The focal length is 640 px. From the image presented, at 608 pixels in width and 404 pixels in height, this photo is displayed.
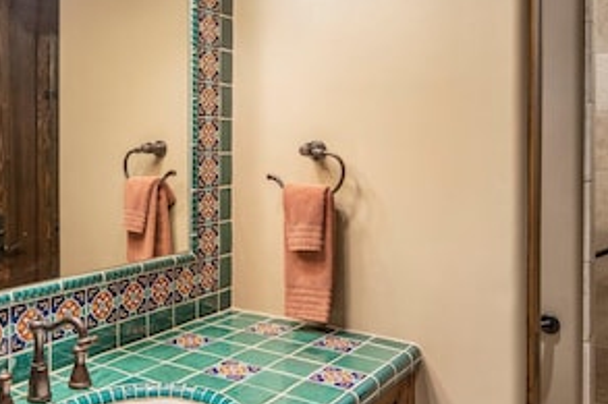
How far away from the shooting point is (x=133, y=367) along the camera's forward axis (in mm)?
1339

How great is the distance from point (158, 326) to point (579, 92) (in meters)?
1.63

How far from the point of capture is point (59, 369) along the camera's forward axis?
50.7 inches

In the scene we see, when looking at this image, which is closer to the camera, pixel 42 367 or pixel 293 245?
pixel 42 367

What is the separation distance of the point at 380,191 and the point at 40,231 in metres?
0.82

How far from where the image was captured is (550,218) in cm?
232

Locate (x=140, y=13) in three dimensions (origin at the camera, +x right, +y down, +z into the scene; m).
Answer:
(-0.42, -0.48, 1.56)

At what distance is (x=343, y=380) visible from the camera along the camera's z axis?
51.8 inches

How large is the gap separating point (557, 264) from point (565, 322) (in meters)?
0.20

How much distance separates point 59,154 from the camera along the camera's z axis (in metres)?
1.34

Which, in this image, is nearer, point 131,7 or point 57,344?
point 57,344

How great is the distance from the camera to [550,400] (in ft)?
7.77

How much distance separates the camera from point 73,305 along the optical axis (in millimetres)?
1333

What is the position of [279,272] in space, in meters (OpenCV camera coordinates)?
(-0.08, 0.20, 1.77)

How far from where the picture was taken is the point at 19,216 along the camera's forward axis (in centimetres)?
123

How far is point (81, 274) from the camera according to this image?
136cm

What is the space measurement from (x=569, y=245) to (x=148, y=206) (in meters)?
1.49

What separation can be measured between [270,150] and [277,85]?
177 millimetres

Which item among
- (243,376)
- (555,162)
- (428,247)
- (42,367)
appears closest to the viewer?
(42,367)

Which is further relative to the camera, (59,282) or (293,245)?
(293,245)

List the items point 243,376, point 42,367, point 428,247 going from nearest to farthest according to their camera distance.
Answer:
point 42,367
point 243,376
point 428,247

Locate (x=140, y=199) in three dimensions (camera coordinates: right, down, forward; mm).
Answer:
(-409, -5, 1535)

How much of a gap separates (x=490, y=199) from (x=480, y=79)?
0.28 meters
